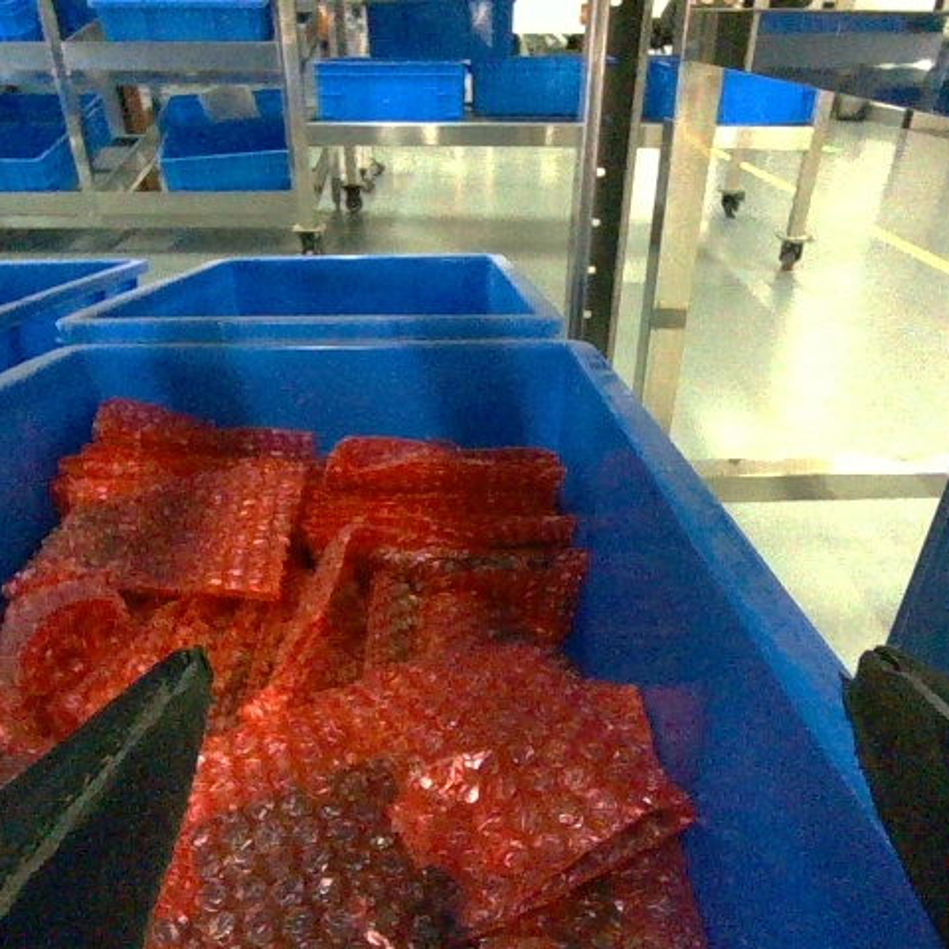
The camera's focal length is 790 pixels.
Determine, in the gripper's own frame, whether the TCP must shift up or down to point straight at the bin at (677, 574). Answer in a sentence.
In gripper coordinates, pointing straight at the bin at (677, 574) requires the gripper to move down.
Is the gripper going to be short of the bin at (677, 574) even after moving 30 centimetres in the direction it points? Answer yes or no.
No
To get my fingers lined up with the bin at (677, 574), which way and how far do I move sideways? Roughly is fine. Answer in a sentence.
The horizontal offset in the image from the tool tip to the bin at (677, 574) is 6 centimetres right.
